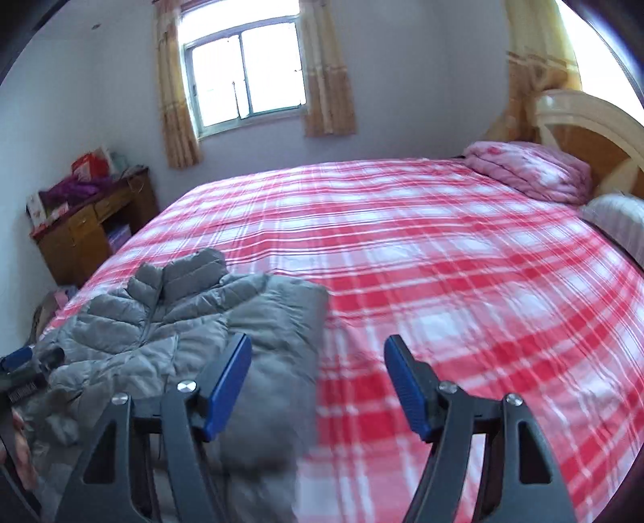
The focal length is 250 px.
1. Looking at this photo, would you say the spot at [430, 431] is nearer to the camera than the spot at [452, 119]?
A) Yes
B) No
A
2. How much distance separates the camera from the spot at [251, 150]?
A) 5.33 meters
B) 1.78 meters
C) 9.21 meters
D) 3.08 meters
B
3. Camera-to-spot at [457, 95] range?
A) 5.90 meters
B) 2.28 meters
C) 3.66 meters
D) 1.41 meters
D
